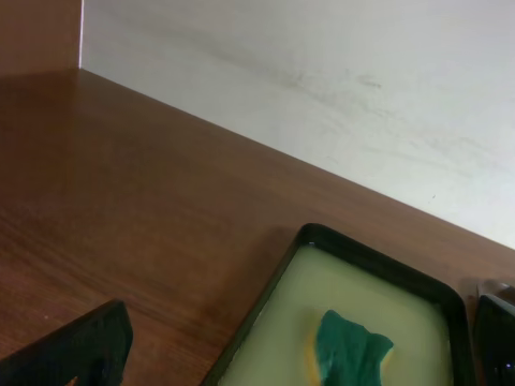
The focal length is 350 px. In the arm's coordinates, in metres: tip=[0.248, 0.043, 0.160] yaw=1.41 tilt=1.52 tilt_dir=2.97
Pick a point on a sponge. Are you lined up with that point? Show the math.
Sponge: at (348, 345)
Where the gripper would land if it went straight down: below the picture
Offset right in the picture: about 0.097 m
Offset up in the picture: about 0.132 m
Picture right, in the arm's axes = (cos(yaw), sin(yaw)) = (cos(1.41), sin(1.41)) = (0.160, 0.987)
Picture up, in the arm's axes = (-sin(yaw), cos(yaw)) = (-0.987, 0.160)
Move = offset right * picture right + offset up * picture up = 0.097 * (0.160, 0.987) + 0.132 * (-0.987, 0.160) = (-0.115, 0.117) m
Target = tip + move = (0.248, 0.043) + (-0.115, 0.117) = (0.133, 0.160) m
Length of the move = sqrt((-0.115)^2 + 0.117^2) = 0.164 m
Lined up (within 0.02 m)? 0.164 >= 0.02, so no
